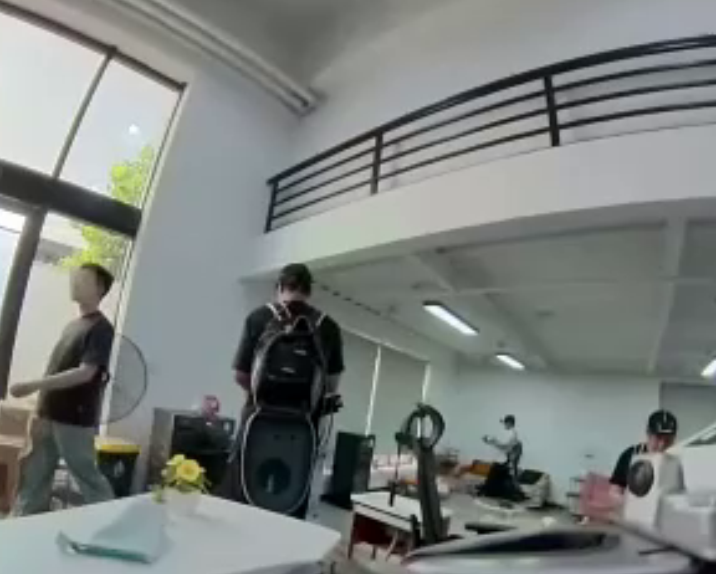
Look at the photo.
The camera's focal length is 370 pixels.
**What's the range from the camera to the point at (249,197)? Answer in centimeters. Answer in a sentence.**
The camera is separated from the point at (249,197) by 423.1 centimeters.

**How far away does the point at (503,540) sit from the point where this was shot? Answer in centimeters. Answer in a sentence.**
From where the picture was taken, the point at (503,540) is about 14.2 centimeters away.

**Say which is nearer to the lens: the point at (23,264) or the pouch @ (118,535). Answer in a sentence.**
Of the pouch @ (118,535) and the point at (23,264), the one nearer the lens is the pouch @ (118,535).

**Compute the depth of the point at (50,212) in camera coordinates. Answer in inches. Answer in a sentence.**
Relative to the camera, the point at (50,212) sits at a depth of 112.7 inches.

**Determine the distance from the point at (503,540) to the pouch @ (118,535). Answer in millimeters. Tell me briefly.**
Straight-line distance, the point at (503,540) to the pouch @ (118,535): 801 millimeters.

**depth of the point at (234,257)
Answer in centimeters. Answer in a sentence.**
The point at (234,257) sits 398.6 centimeters from the camera.

